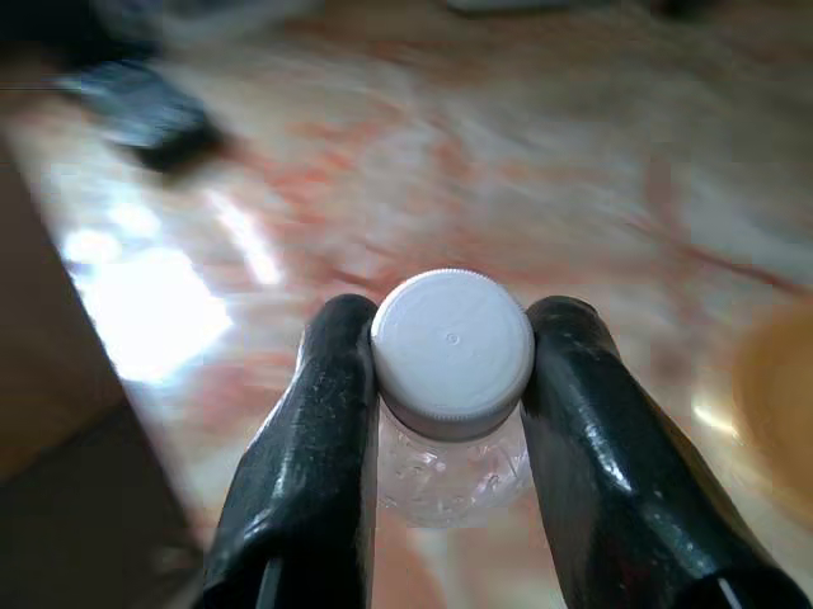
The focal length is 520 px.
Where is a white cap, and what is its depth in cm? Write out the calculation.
Location: (452, 336)
Endpoints: (440, 271), (469, 438)
Span in pixels = √((469 - 440)² + (438 - 271)²) = 169 px
Real span ≈ 3.1 cm
Distance = focal length × real span / span in pixels = 520 × 3.1 / 169 = 9.5 cm
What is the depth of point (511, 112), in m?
0.464
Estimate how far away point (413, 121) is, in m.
0.474
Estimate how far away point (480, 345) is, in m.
0.089
